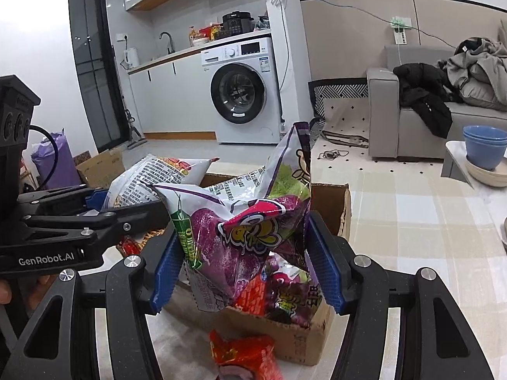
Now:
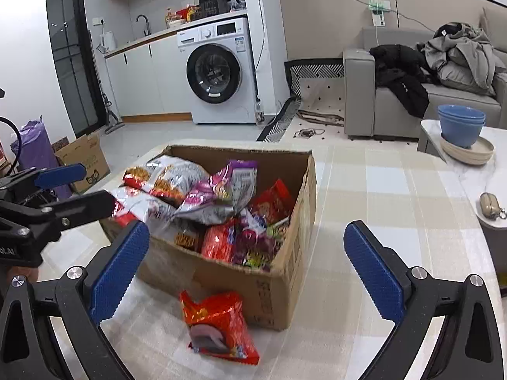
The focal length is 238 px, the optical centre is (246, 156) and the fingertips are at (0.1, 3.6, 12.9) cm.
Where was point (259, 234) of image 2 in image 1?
[292, 279]
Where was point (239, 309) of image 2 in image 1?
[271, 351]
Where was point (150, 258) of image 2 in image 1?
[177, 294]
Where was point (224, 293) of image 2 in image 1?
[256, 337]
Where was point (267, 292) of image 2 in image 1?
[303, 342]
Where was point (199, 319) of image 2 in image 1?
[229, 360]
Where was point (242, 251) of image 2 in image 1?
[272, 291]
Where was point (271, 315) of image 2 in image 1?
[303, 356]
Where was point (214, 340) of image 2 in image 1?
[244, 379]
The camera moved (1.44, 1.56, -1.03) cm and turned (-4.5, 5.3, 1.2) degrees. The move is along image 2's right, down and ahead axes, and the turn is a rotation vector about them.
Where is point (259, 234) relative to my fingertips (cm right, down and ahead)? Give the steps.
Same point in image 1: (292, 279)
Lens distortion: too large to triangulate
Depth ≈ 20.9 cm
Right of the camera ≈ 1.2 cm
Down from the camera ≈ 7.1 cm
Offset = (right, down, depth) − fingertips = (1.2, 7.1, 20.9) − (0.1, 3.6, 12.9) = (1.1, 3.5, 8.0) cm
Is that point where the fingertips would close? no
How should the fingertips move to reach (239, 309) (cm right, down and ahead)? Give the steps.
Same point in image 1: (271, 351)
Lens distortion: too large to triangulate
Depth ≈ 15.3 cm
Right of the camera ≈ -0.5 cm
Down from the camera ≈ 11.6 cm
Offset = (right, down, depth) − fingertips = (-0.5, 11.6, 15.3) − (0.1, 3.6, 12.9) = (-0.6, 8.0, 2.4) cm
Is that point where the fingertips would close? no
